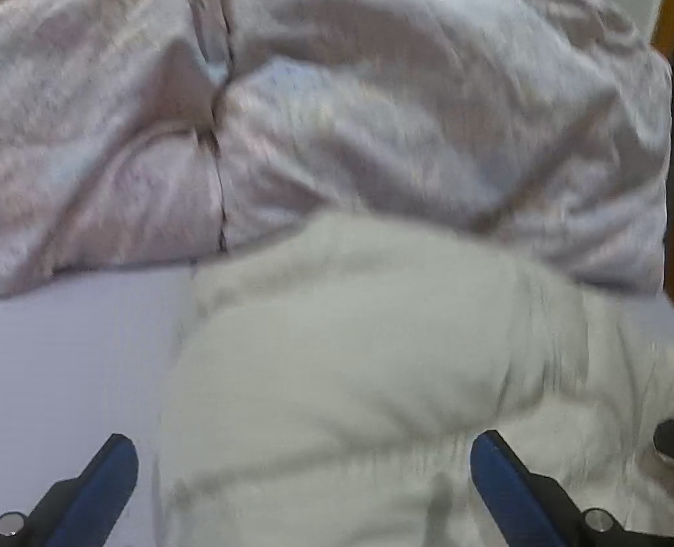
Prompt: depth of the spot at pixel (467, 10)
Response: around 278mm

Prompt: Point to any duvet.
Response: (243, 94)

